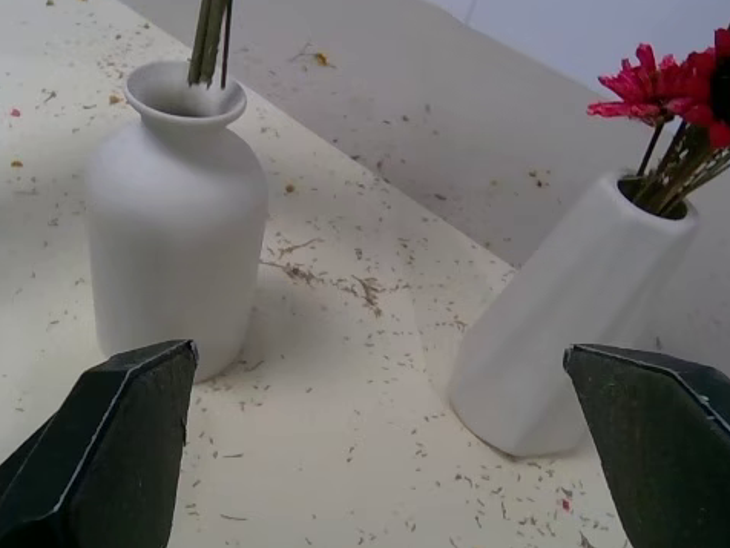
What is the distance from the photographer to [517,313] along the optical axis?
0.30 metres

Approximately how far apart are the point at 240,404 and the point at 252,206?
4.28 inches

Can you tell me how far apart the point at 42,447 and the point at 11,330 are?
268mm

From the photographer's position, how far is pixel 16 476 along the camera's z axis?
0.06 meters

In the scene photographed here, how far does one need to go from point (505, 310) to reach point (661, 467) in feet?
0.76

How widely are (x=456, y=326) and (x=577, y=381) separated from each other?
0.937 feet

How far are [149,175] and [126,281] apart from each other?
0.180 feet

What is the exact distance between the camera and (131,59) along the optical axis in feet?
1.71

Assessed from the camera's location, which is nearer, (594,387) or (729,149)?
(594,387)

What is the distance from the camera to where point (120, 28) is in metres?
0.56

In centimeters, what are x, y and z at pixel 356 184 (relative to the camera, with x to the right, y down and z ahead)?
(-0.7, -6.9, 47.6)

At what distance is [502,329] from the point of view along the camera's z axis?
0.31 metres

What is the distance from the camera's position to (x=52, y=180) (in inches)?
14.94

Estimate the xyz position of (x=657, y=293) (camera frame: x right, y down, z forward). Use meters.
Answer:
(0.130, 0.009, 0.274)

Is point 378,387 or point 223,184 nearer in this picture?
point 223,184

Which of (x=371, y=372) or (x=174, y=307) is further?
(x=371, y=372)

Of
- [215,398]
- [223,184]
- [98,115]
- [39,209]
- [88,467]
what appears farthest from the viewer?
[98,115]

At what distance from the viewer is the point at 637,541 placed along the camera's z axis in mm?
85

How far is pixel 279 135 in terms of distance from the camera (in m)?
0.50

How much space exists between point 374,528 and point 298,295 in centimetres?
14.7

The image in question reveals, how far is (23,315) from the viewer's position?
30.1cm

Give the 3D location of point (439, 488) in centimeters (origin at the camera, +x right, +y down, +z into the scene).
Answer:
(3.7, 10.7, 29.9)

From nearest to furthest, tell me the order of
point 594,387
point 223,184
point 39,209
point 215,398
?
point 594,387 → point 223,184 → point 215,398 → point 39,209
